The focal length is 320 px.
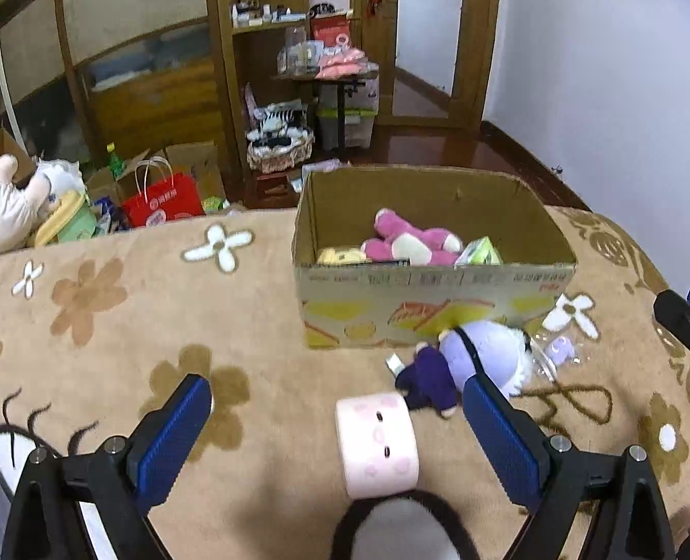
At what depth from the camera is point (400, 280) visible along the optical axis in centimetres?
22.4

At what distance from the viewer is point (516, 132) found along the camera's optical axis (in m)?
1.60

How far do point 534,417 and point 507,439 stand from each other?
225 millimetres

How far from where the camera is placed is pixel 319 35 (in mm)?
1227

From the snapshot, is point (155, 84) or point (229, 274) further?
point (155, 84)

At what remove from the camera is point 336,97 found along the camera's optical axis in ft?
4.27

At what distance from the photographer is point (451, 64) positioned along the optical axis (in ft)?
5.22

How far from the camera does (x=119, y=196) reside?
2.713 ft

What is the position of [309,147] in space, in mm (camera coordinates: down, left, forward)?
(-552, 146, 1226)

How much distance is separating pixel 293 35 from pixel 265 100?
422mm

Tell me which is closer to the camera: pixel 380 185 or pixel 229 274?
pixel 380 185

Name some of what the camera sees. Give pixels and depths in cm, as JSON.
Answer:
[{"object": "pink cylinder plush", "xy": [377, 445], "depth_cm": 18.7}, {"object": "red bag", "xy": [162, 202], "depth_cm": 80.3}, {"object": "cardboard box", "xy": [431, 307], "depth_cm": 24.9}, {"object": "tan flowered blanket", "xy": [137, 343], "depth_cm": 29.0}, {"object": "purple-and-white plush doll", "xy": [475, 358], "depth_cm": 22.3}]

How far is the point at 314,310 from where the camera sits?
24.9 centimetres

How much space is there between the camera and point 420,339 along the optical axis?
28.5 centimetres

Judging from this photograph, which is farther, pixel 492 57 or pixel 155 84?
pixel 492 57

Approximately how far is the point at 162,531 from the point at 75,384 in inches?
7.74

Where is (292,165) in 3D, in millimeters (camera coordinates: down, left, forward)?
(-452, 206, 1179)

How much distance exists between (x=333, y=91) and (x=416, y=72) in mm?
997
